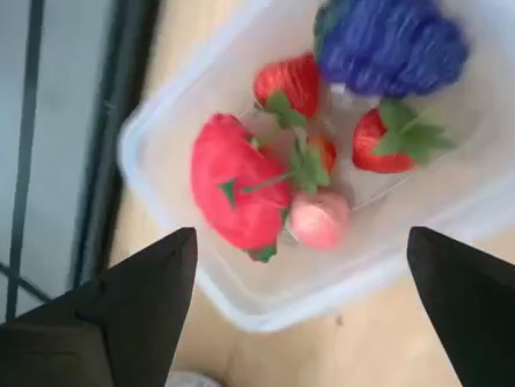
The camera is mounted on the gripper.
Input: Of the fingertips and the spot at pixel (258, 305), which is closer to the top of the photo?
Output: the fingertips
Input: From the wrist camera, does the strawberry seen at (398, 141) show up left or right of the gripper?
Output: right
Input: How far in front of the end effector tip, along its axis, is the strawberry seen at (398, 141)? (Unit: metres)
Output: 0.055 m
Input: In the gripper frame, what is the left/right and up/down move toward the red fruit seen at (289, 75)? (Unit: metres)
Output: left: 0.002 m; up: 0.043 m
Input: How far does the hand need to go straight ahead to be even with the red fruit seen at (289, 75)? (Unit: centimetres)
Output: 7.9 cm
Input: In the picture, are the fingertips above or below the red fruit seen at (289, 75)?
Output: below
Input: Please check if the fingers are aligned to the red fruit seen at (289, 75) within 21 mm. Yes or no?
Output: no
